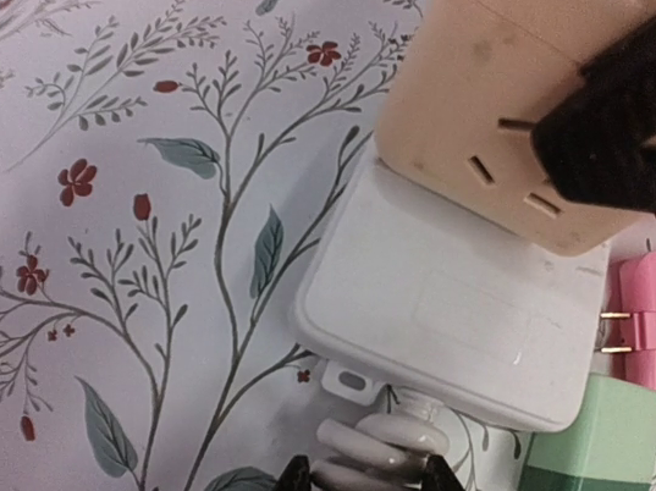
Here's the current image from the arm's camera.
**Question:** Is the white plug near (431, 301) sitting left or right of the fingertips?
a. right
b. left
**Answer:** a

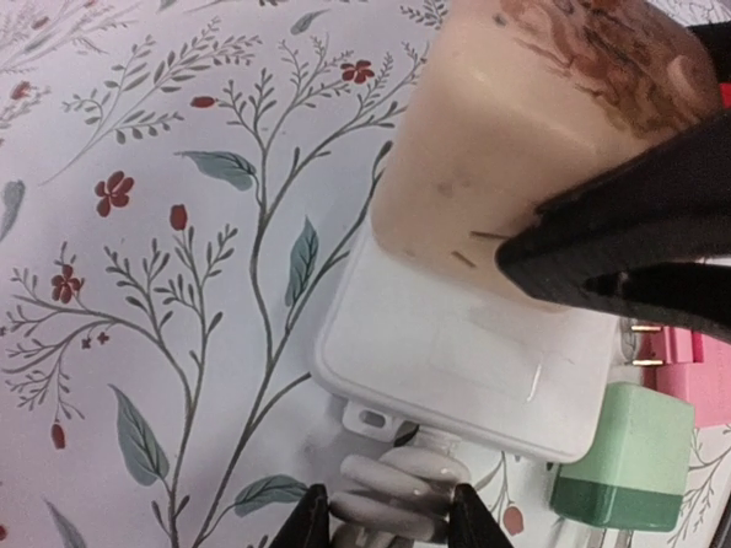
**Question:** Is the pink plug sitting left or right of the fingertips?
a. right
b. left
**Answer:** a

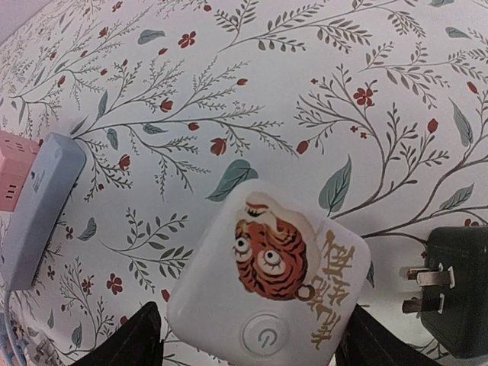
**Question:** Is the plug near (451, 306) sitting left or right of the fingertips?
a. right
b. left
**Answer:** a

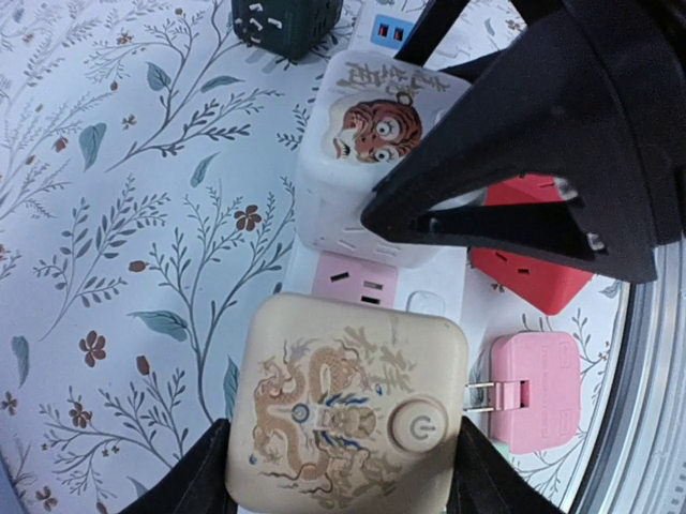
**Question:** Is the dark cube plug near (286, 27) sitting left or right of the fingertips?
a. right
b. left
**Answer:** b

